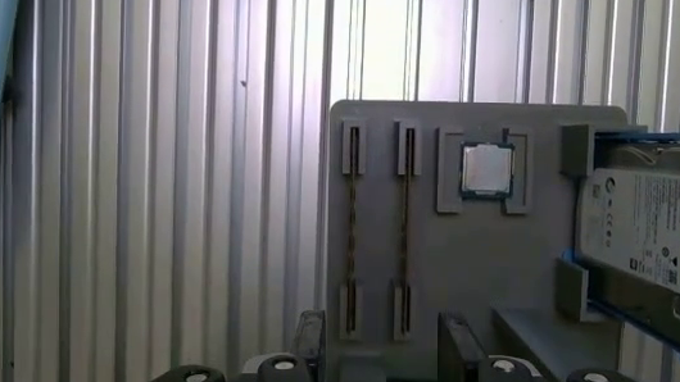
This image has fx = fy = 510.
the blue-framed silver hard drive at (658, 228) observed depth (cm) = 26
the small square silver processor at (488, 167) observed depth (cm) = 34
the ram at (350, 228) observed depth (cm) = 35
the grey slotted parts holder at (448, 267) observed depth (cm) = 35
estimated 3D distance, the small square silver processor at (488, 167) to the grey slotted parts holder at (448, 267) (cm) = 7
